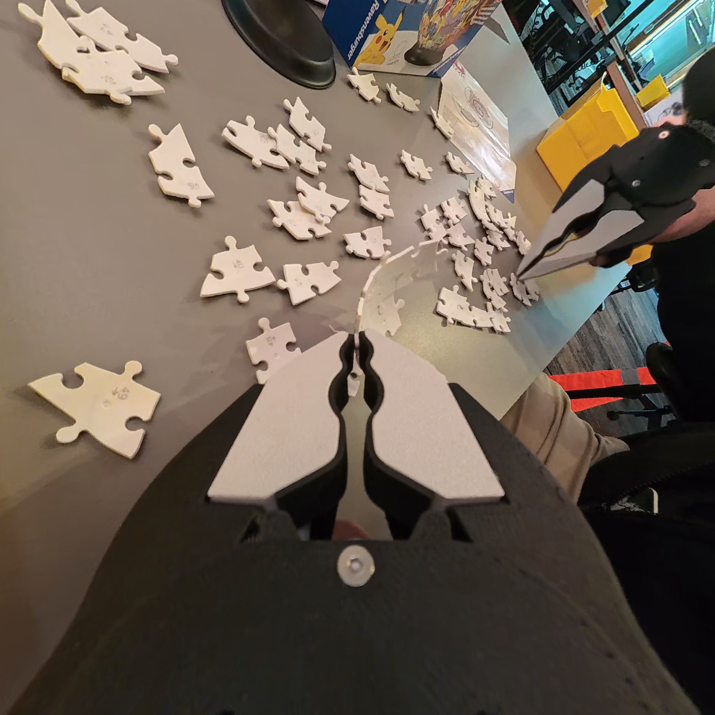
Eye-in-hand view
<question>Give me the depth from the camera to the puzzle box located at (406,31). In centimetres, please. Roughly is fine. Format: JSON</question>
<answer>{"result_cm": 27}</answer>
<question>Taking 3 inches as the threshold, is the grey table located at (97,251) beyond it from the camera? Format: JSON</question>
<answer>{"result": true}</answer>
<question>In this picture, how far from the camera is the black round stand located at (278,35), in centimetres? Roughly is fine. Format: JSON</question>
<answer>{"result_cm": 21}</answer>
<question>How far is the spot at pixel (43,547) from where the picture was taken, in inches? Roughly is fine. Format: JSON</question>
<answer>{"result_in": 4}</answer>
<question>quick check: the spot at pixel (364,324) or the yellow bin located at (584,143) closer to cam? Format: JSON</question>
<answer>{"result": "spot at pixel (364,324)"}</answer>
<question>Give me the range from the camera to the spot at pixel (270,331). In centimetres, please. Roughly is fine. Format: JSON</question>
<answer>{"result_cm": 16}</answer>
